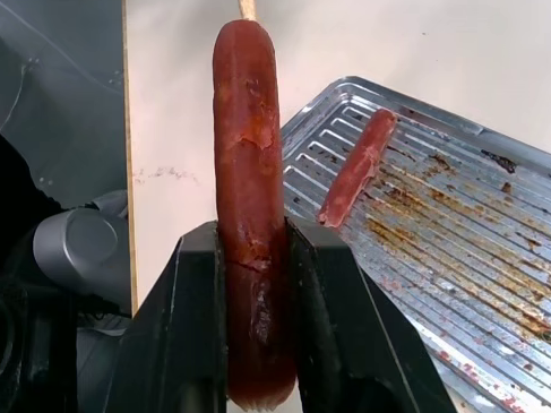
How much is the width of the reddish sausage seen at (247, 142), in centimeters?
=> Somewhere near 1.3 centimeters.
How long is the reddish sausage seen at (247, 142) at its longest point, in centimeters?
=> I make the reddish sausage seen at (247, 142) about 8.5 centimeters.
